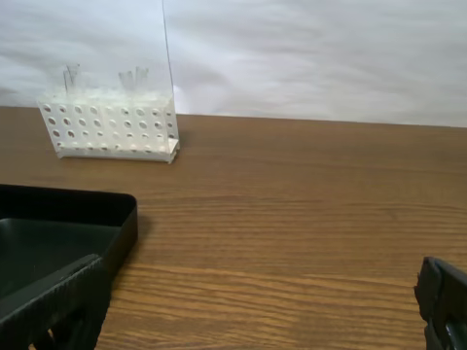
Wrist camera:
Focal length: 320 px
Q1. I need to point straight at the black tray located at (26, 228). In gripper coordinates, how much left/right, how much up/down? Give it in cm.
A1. Go 26.4 cm to the left and 14.1 cm down.

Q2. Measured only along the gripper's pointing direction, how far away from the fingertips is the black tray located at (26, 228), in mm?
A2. 202 mm.

